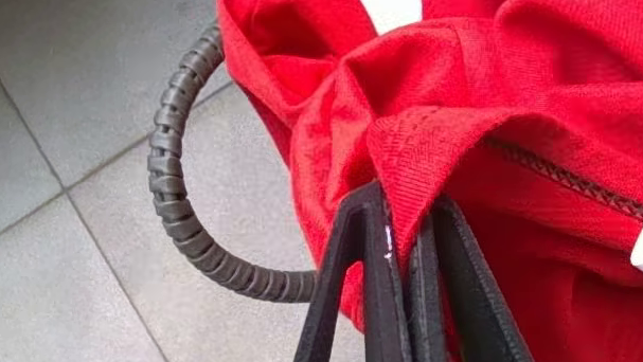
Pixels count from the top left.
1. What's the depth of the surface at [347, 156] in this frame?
About 15.1 cm
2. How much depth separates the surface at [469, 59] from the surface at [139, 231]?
About 60.8 cm
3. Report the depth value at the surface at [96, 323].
About 83.7 cm
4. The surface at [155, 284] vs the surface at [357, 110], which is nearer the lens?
The surface at [357, 110]
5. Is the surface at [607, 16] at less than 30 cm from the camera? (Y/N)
Y
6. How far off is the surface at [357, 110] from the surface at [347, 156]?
About 1.4 cm
